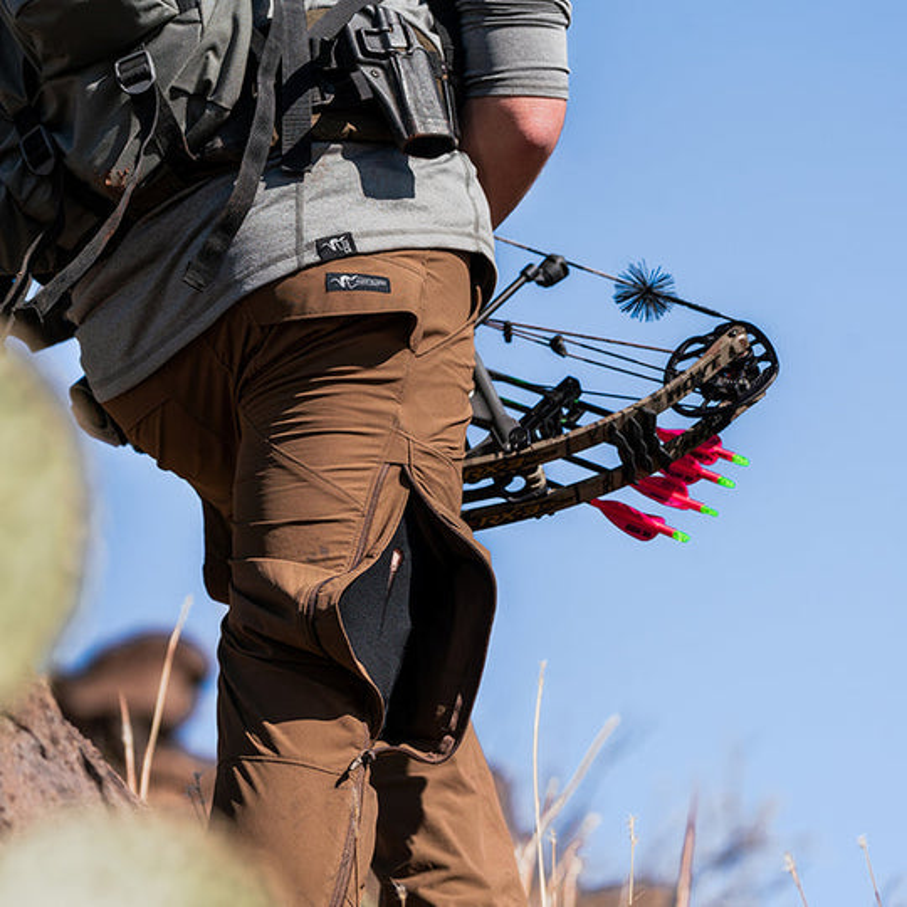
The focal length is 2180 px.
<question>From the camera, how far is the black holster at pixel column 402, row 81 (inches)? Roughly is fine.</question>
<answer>96 inches</answer>
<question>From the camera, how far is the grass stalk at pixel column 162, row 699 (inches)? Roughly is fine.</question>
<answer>112 inches</answer>
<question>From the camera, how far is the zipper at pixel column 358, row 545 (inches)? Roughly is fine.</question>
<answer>92 inches</answer>
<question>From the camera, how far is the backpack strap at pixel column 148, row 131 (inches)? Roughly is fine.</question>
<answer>94 inches</answer>
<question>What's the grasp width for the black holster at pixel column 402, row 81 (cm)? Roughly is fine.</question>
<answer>10 centimetres</answer>
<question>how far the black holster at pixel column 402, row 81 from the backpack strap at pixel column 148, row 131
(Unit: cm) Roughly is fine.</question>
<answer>29 centimetres</answer>
